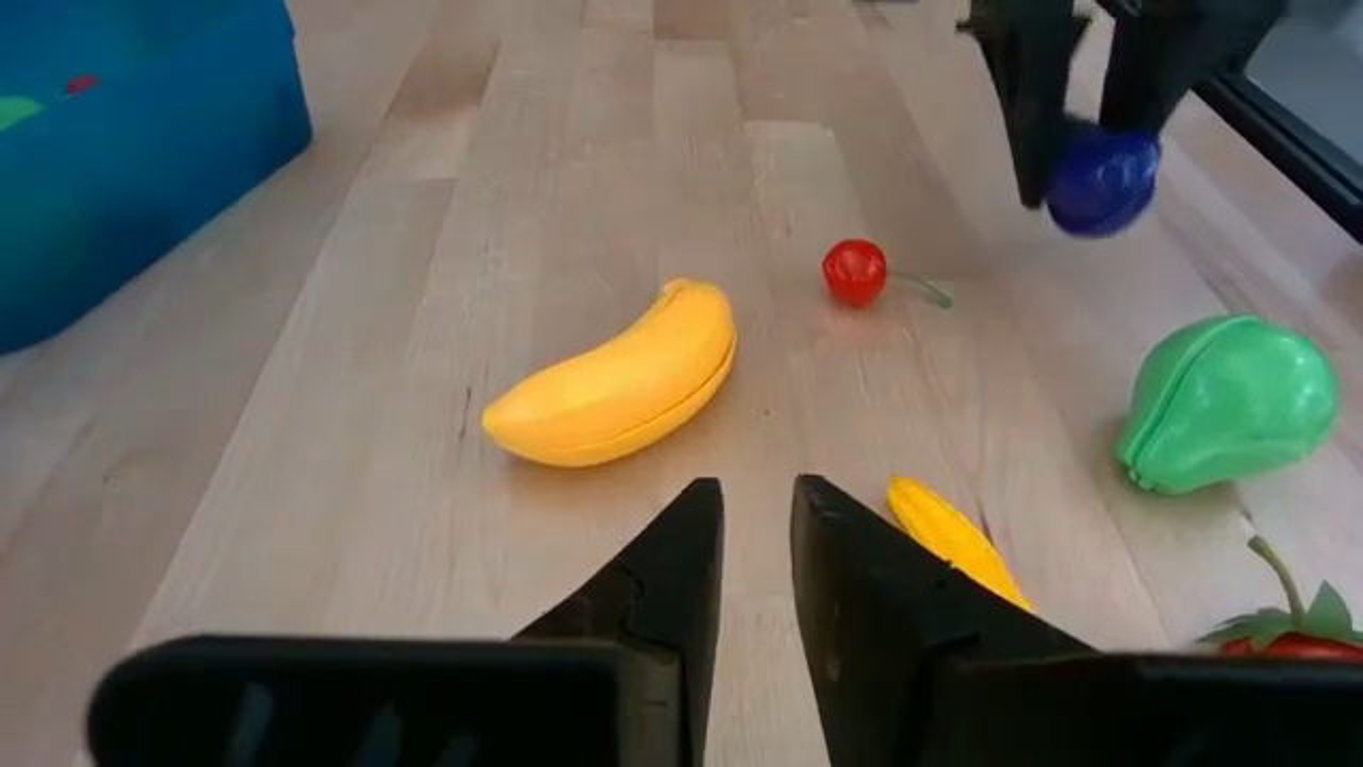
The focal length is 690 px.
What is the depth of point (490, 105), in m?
0.369
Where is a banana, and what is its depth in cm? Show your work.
Position in the image: (618, 382)
Opposite edges: (522, 457), (732, 315)
Size in pixels = √((732 - 522)² + (457 - 315)²) = 254 px
Physical size ≈ 8.2 cm
Distance = focal length × physical size / size in pixels = 690 × 8.2 / 254 = 22.3 cm
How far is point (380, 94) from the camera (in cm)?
37.3
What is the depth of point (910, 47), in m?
0.440
